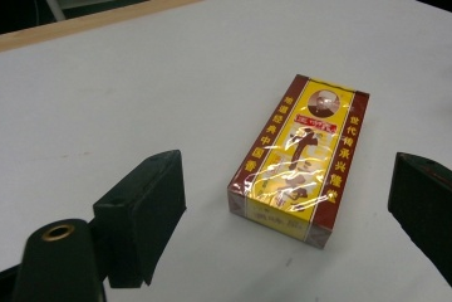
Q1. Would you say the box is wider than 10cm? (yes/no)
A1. No

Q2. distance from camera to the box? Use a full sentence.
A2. The depth of the box is 14.8cm.

